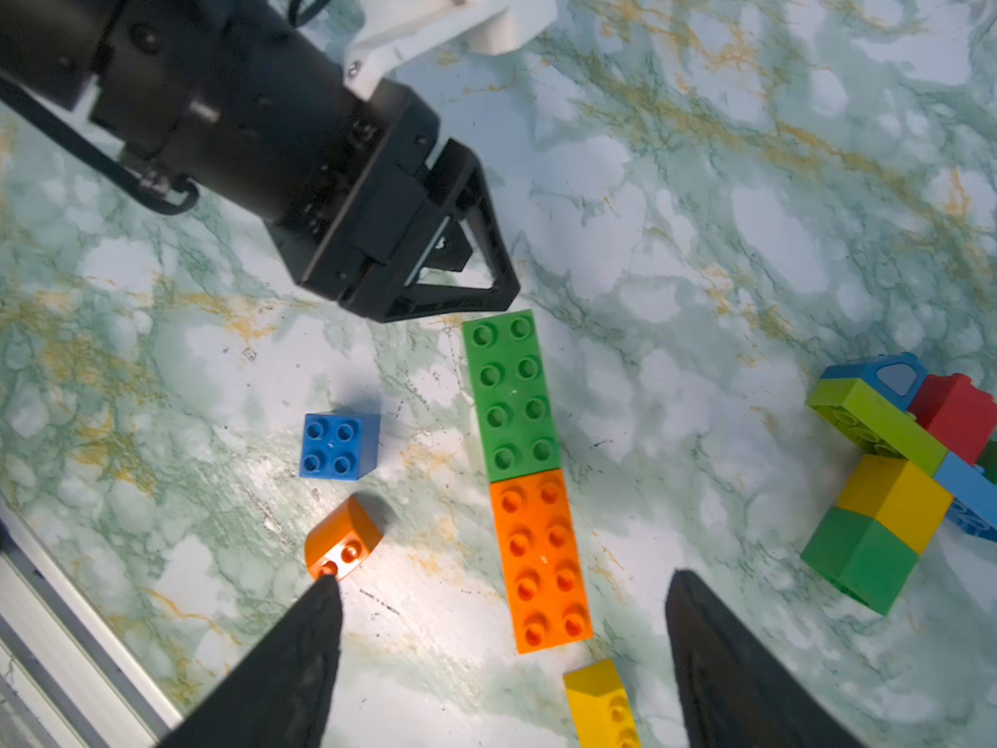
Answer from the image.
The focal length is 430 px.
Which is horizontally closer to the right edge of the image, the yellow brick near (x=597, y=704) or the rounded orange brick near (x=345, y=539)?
The yellow brick
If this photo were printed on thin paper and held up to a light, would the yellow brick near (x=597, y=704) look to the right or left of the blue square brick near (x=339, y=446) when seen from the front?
Right
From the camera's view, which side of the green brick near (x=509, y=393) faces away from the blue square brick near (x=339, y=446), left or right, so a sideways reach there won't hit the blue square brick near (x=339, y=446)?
Right
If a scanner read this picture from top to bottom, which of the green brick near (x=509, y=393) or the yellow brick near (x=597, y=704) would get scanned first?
The green brick
